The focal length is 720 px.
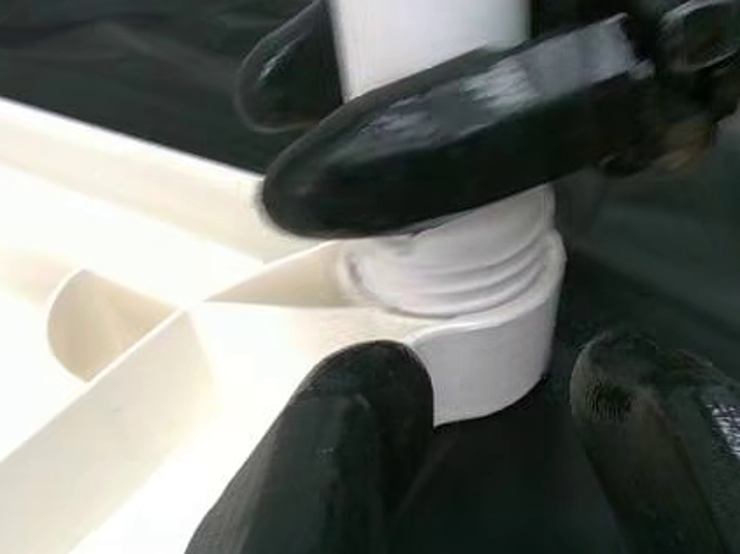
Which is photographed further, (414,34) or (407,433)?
(414,34)

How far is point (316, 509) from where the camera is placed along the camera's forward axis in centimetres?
6.1

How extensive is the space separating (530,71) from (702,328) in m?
0.13

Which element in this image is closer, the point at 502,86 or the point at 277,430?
the point at 277,430

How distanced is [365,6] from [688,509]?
0.09m

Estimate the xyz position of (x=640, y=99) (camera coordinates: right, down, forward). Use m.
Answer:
(0.043, -0.028, 0.112)

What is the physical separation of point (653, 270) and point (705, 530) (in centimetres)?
18.3

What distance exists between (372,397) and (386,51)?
0.07m

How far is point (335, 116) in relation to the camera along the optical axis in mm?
110

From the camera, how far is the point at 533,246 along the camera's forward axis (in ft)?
0.47

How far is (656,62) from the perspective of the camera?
0.11 m

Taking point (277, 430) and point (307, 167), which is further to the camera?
point (307, 167)

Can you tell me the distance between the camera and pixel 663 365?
76 mm

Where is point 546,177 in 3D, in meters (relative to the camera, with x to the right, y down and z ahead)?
(0.028, -0.016, 0.112)

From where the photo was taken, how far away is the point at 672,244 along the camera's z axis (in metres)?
0.24

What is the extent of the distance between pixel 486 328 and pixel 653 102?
56 mm

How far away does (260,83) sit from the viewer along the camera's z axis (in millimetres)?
161

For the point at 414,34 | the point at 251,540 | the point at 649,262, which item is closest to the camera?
the point at 251,540

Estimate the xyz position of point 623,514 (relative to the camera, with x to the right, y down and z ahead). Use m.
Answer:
(0.029, 0.027, 0.079)

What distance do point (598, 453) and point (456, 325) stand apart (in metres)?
0.06

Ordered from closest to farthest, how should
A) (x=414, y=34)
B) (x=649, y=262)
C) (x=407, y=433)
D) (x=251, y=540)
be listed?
1. (x=251, y=540)
2. (x=407, y=433)
3. (x=414, y=34)
4. (x=649, y=262)

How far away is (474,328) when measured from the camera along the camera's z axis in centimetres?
14.7

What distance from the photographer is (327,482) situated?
6.4 centimetres
